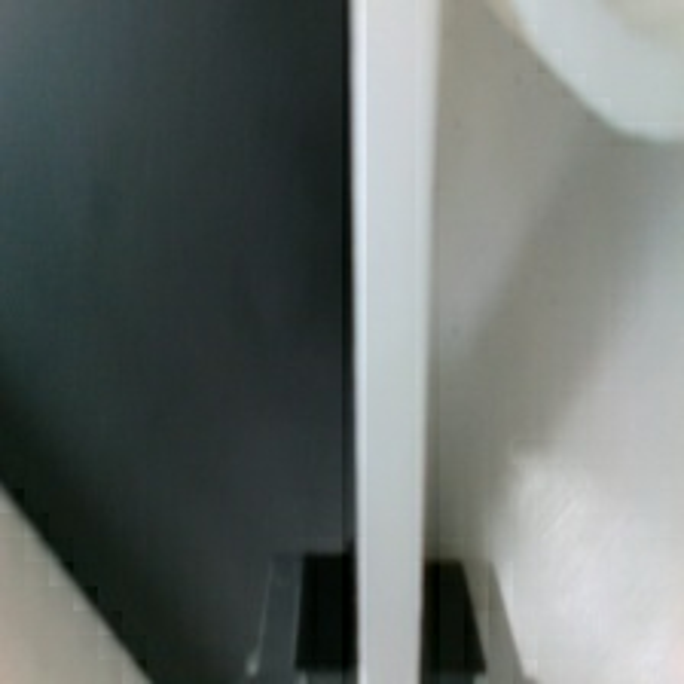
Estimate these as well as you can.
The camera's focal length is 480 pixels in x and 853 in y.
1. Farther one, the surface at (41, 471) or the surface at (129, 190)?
Farther: the surface at (41, 471)
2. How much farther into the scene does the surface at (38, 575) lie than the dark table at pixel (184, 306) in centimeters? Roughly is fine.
About 3 cm further away.
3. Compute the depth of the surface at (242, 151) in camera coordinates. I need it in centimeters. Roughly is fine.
Maybe 9 cm.
